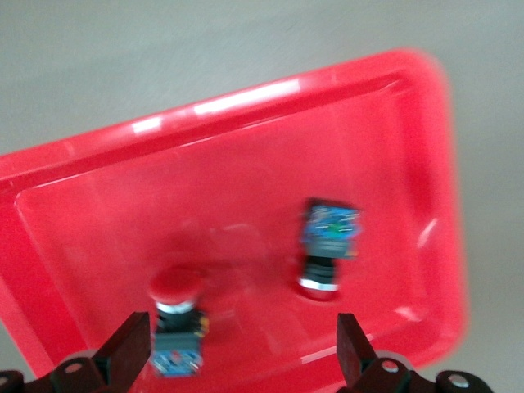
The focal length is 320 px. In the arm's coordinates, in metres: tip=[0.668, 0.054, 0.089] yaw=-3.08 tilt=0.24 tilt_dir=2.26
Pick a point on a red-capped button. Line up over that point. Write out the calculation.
Red-capped button: at (175, 286)
Spot straight below the gripper: (234, 247)
Error right in the image ≈ -0.045 m
Error up in the image ≈ -0.018 m
Image right, in the arm's axes = (cos(yaw), sin(yaw)) = (cos(-3.08), sin(-3.08)) = (-0.998, -0.062)
Image up, in the arm's axes = (-sin(yaw), cos(yaw)) = (0.062, -0.998)
Move = error right × image right + error up × image up = -0.045 × (-0.998, -0.062) + (-0.018) × (0.062, -0.998) = (0.044, 0.021) m
Target = tip + move = (0.668, 0.054) + (0.044, 0.021) = (0.712, 0.075) m
Distance to move = √(0.044² + 0.021²) = 0.049 m
Already lined up (within 0.02 m)? 0.049 ≥ 0.02, so no
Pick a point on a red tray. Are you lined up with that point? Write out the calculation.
Red tray: at (202, 184)
Spot straight below the gripper: (234, 247)
Error right in the image ≈ -0.022 m
Error up in the image ≈ 0.051 m
Image right, in the arm's axes = (cos(yaw), sin(yaw)) = (cos(-3.08), sin(-3.08)) = (-0.998, -0.062)
Image up, in the arm's axes = (-sin(yaw), cos(yaw)) = (0.062, -0.998)
Move = error right × image right + error up × image up = -0.022 × (-0.998, -0.062) + 0.051 × (0.062, -0.998) = (0.025, -0.050) m
Target = tip + move = (0.668, 0.054) + (0.025, -0.050) = (0.693, 0.004) m
Distance to move = √(0.025² + (-0.050)²) = 0.056 m
Lined up (within 0.02 m)? 0.056 ≥ 0.02, so no
